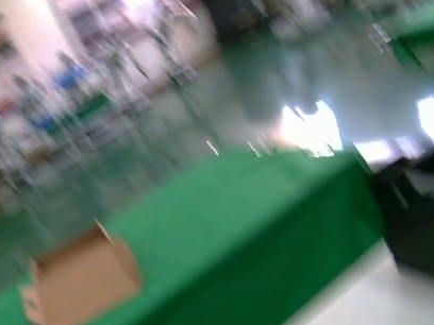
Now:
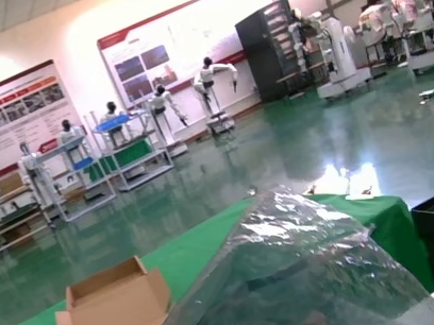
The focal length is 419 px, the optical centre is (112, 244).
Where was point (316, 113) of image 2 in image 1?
[275, 57]
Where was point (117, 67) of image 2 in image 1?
[71, 16]
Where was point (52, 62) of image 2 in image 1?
[2, 16]
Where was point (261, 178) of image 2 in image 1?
[223, 127]
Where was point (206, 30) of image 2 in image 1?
out of view
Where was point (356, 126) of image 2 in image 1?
[315, 69]
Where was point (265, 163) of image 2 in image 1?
[227, 111]
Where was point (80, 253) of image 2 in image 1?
[48, 217]
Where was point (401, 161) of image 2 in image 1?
[358, 105]
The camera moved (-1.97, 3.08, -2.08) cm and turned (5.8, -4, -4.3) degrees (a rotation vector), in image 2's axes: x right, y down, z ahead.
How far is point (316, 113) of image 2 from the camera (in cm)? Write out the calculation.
Match in image 1: (275, 57)
Lens distortion: small
Corrected for the turn = (275, 57) rotated by (-5.8, 4, 4.3) degrees = (315, 114)
Shift in x = 315 - 316 = -1 px, too small to triangulate
Depth by eye ≈ 624.0 cm
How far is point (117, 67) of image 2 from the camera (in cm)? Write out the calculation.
Match in image 1: (71, 16)
Lens distortion: small
Corrected for the turn = (71, 16) rotated by (-5.8, 4, 4.3) degrees = (116, 68)
Shift in x = 116 - 117 = -1 px, too small to triangulate
Depth by eye ≈ 830.3 cm
